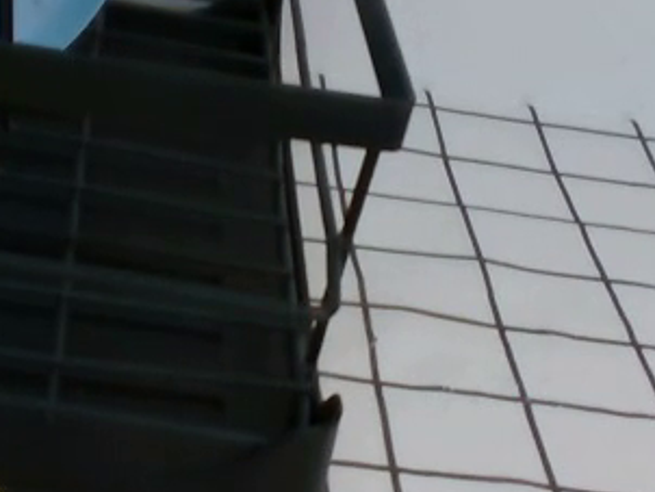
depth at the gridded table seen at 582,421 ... 0.418 meters
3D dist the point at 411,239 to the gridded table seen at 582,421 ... 0.101 meters
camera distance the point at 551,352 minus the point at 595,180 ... -0.106 meters
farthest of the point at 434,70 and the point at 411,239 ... the point at 434,70
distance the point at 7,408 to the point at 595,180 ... 0.307 meters
